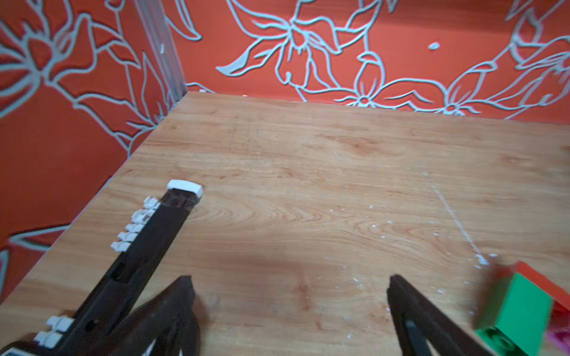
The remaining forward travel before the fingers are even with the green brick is 55 mm.
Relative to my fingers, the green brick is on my right.
